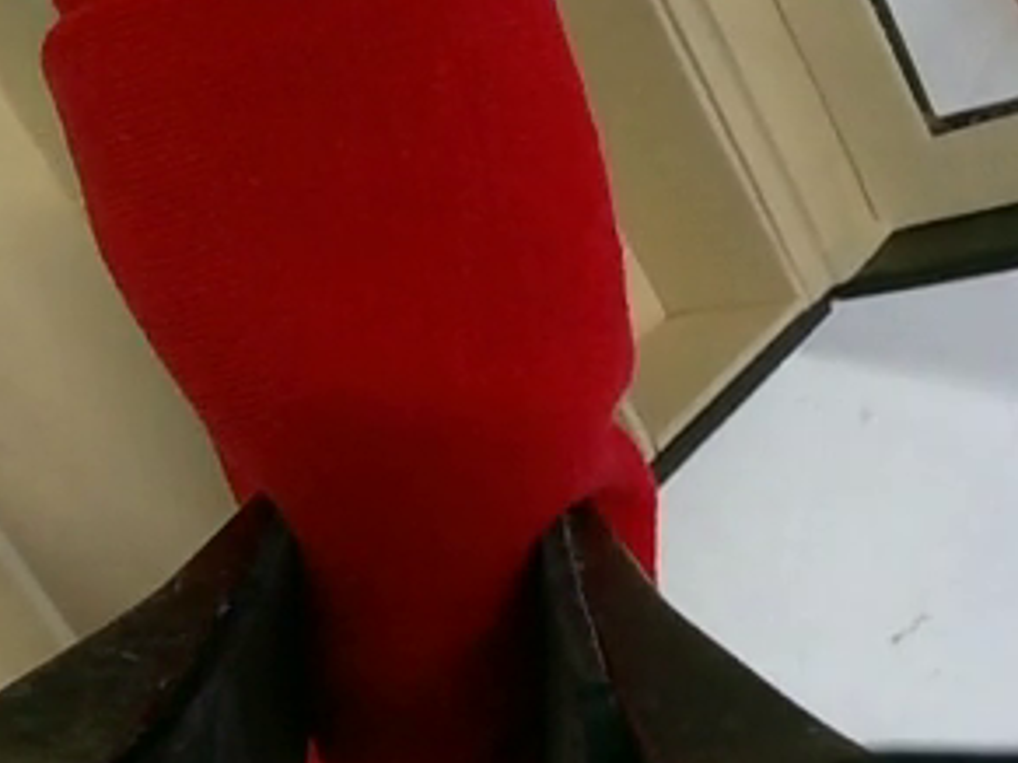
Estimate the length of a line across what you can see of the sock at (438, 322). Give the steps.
Physical size ≈ 4.0 cm
Edges: (190, 396), (622, 268)
Size in the image = √((622 - 190)² + (396 - 268)²) = 451 px
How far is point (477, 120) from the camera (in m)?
0.112
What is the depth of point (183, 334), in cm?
11.8
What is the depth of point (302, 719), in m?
0.127
